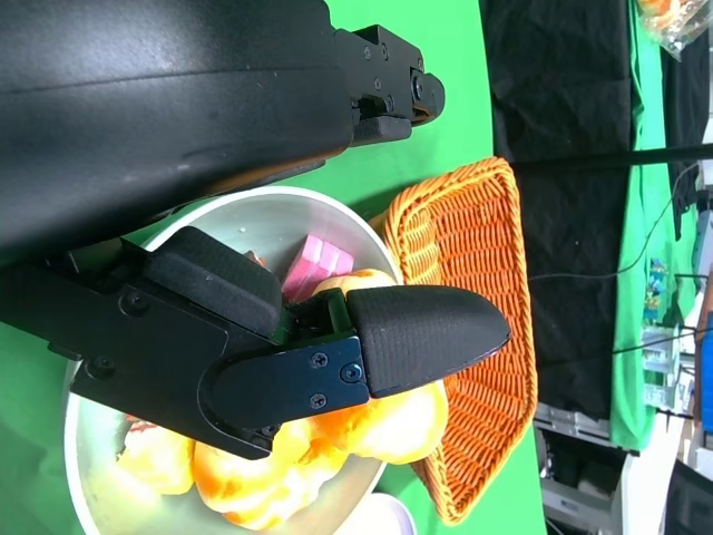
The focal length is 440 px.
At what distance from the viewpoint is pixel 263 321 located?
79mm

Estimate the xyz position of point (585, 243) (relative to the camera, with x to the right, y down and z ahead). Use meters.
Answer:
(0.427, -0.050, 0.839)

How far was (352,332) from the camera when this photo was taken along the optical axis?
0.08 m

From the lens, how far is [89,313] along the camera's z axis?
6.7 centimetres

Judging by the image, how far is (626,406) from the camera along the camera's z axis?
92.3cm

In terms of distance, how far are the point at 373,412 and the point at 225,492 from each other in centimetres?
8.9

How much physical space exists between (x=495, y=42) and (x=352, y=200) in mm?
589

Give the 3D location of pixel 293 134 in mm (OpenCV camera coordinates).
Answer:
(-11, -20, 64)

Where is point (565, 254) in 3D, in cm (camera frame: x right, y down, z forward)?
(40.2, -3.0, 87.1)

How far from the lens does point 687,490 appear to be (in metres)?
1.70

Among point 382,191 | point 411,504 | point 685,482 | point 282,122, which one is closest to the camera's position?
point 282,122

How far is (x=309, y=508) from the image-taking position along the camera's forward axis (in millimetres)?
258

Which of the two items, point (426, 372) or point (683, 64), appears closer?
point (426, 372)

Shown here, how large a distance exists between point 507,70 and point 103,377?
871 millimetres

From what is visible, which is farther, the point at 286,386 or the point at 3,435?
the point at 3,435

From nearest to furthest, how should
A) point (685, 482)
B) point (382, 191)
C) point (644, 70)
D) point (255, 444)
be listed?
point (255, 444)
point (382, 191)
point (644, 70)
point (685, 482)

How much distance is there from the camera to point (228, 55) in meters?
0.06

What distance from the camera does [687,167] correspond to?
968 millimetres

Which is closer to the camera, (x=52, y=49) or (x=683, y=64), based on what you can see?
(x=52, y=49)

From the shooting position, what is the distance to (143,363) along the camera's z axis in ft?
0.24

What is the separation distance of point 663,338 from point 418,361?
986mm

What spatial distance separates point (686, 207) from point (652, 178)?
35.2 centimetres

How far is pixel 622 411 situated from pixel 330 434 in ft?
3.14
